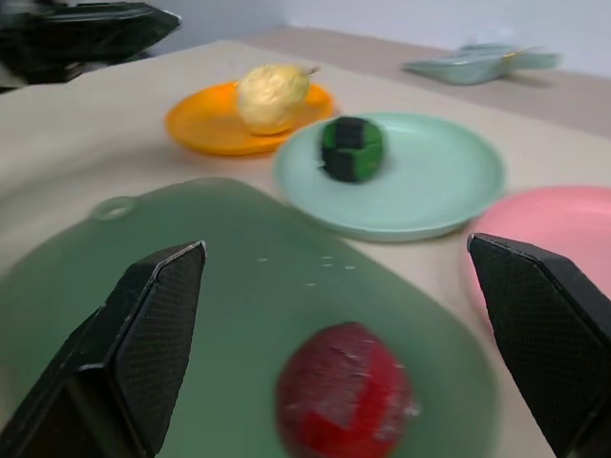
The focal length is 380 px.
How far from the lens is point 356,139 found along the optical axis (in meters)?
0.311

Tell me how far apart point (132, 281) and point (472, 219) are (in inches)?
10.16

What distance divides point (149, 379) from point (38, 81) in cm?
27.0

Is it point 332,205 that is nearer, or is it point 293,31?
point 332,205

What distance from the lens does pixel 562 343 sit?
0.065 m

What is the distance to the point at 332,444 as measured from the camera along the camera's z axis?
134mm

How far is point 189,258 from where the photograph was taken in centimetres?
8.9

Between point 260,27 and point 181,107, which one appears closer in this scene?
point 181,107

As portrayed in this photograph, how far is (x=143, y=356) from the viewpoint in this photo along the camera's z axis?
0.209 ft

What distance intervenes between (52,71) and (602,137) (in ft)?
1.585

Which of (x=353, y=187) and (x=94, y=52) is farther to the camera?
(x=353, y=187)

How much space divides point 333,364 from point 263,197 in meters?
0.200

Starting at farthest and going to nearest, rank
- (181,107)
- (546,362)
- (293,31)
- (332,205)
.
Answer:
(293,31), (181,107), (332,205), (546,362)

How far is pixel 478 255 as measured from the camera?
0.095 meters

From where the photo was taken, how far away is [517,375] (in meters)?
0.078

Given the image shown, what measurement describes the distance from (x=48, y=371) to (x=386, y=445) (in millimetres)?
131

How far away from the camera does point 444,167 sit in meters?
0.329

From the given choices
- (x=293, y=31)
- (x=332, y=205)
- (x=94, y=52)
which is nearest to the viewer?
(x=94, y=52)

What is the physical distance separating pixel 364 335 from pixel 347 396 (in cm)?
2.7

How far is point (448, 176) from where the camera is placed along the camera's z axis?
318 millimetres

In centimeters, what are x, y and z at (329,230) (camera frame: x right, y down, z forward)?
(2.2, 0.2, 28.3)

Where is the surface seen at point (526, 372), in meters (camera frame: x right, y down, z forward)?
(0.046, 0.029, 0.075)

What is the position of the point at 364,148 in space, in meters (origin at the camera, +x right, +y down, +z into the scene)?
(0.054, -0.067, 0.317)
